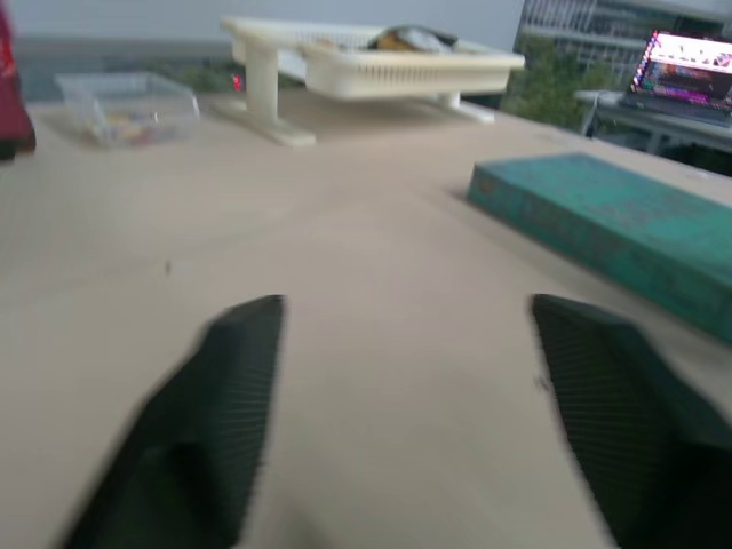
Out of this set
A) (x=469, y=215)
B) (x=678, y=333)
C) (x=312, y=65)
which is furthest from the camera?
(x=312, y=65)

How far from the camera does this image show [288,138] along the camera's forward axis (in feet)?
1.473

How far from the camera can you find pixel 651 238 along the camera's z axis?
11.60 inches

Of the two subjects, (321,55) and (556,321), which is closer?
(556,321)

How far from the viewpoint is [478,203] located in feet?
1.237

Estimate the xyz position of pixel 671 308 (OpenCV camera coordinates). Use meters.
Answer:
(0.188, 0.020, 0.277)

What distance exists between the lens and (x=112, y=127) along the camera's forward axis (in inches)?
15.97

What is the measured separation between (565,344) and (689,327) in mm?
228

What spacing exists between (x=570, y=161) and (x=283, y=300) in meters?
0.401

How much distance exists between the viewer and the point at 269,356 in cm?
9.2

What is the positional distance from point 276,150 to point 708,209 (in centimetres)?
37.9

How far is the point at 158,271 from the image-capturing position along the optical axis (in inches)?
9.54

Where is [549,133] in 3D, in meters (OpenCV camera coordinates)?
(0.262, -0.207, 0.650)

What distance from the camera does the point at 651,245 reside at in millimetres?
285

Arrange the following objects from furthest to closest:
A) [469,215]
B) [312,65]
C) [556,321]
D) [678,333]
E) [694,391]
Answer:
[312,65], [469,215], [678,333], [556,321], [694,391]

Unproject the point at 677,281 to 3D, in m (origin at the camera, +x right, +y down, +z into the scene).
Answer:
(0.189, 0.004, 0.273)

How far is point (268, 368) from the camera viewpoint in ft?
0.294

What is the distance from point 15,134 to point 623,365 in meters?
0.435

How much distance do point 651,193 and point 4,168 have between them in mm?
515

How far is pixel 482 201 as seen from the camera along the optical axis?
37.5 cm

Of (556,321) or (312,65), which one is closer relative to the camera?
(556,321)

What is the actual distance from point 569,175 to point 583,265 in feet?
0.366

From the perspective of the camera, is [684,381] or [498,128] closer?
[684,381]
